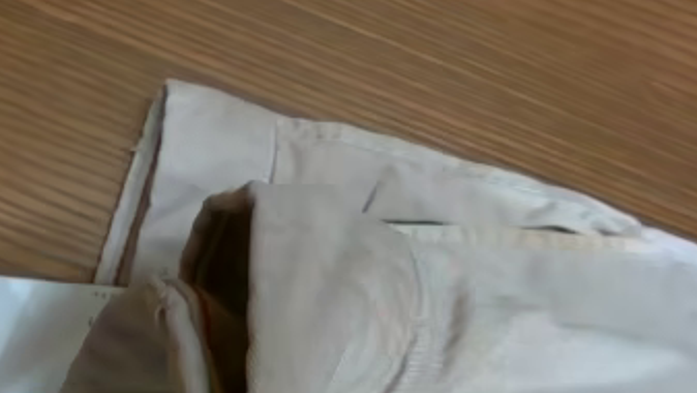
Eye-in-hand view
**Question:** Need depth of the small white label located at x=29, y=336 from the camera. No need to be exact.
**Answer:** about 20 cm

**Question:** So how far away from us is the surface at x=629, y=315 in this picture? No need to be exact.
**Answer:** about 28 cm

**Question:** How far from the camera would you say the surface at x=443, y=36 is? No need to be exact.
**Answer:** about 30 cm

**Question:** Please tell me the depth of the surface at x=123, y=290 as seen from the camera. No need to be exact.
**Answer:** about 21 cm

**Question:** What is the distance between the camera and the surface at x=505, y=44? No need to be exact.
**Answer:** about 31 cm

